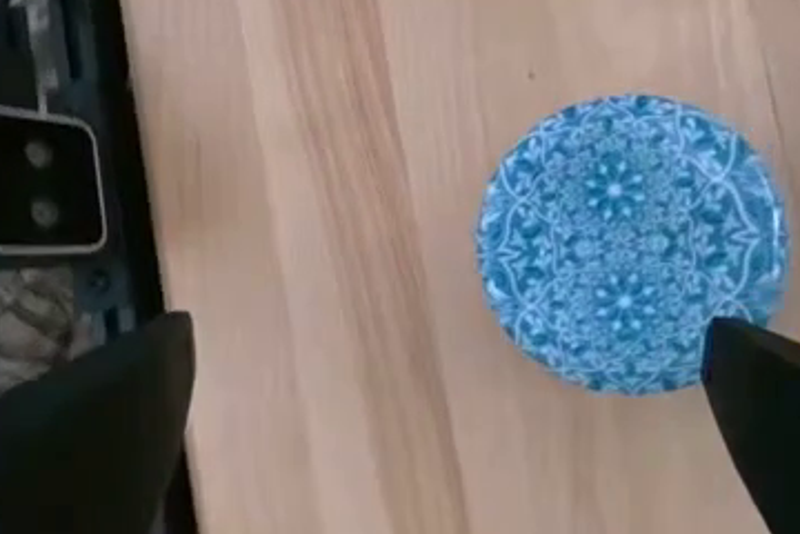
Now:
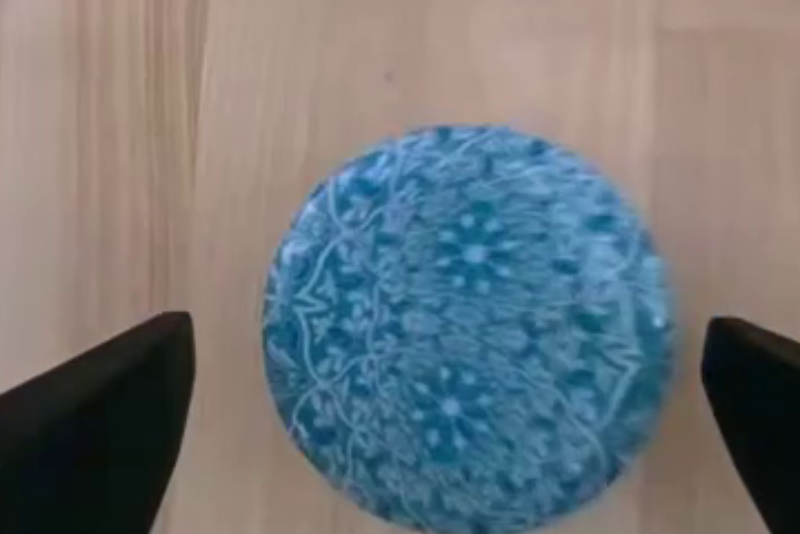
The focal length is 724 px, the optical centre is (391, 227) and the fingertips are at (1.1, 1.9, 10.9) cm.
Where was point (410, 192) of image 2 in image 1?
[557, 159]
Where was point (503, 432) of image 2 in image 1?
[667, 311]
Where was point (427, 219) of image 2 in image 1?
[574, 175]
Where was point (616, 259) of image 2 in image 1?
[720, 167]
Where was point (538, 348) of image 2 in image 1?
[678, 245]
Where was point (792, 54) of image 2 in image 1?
out of view
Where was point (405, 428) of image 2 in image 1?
[595, 323]
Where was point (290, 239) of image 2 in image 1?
[484, 213]
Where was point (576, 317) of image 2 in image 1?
[701, 216]
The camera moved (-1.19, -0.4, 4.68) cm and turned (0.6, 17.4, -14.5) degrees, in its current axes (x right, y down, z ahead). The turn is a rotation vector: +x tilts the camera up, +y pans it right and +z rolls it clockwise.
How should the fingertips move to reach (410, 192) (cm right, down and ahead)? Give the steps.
Match in image 1: (557, 159)
Lens distortion: small
Corrected for the turn = (557, 159) rotated by (-0.6, -17.4, 14.5) degrees = (347, 183)
Parallax in x = 347 − 410 = -63 px
Pixels from centre = 347 − 391 = -44 px
Depth = (focal length × move right − pixels from centre × move ahead) / parallax = (724 × (-1.19) − (-44) × 4.68) / (-63) = (-861.56 − (-205.92)) / (-63) = -655.64 / (-63) = 10.4 cm
Right of the camera = (x − centre x) × depth / focal length = (410 − 391) × 10.4 / 724 = 0.3 cm
Down from the camera = (y − centre y) × depth / focal length = (192 − 227) × 10.4 / 724 = -0.5 cm
From the fingertips = (right, down, depth) − fingertips = (0.3, -0.5, 10.4) − (1.1, 1.9, 10.9) = (-0.8, -2.4, -0.5) cm
Would closing now pinch that exact spot? no
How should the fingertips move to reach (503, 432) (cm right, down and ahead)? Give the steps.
Match in image 1: (667, 311)
Lens distortion: small
Corrected for the turn = (667, 311) rotated by (-0.6, -17.4, 14.5) degrees = (409, 349)
Parallax in x = 409 − 503 = -94 px
Pixels from centre = 409 − 391 = 18 px
Depth = (focal length × move right − pixels from centre × move ahead) / parallax = (724 × (-1.19) − 18 × 4.68) / (-94) = (-861.56 − 84.24) / (-94) = -945.8 / (-94) = 10.1 cm
Right of the camera = (x − centre x) × depth / focal length = (503 − 391) × 10.1 / 724 = 1.6 cm
Down from the camera = (y − centre y) × depth / focal length = (432 − 227) × 10.1 / 724 = 2.9 cm
From the fingertips = (right, down, depth) − fingertips = (1.6, 2.9, 10.1) − (1.1, 1.9, 10.9) = (0.5, 1.0, -0.8) cm
Would closing now pinch that exact spot? yes
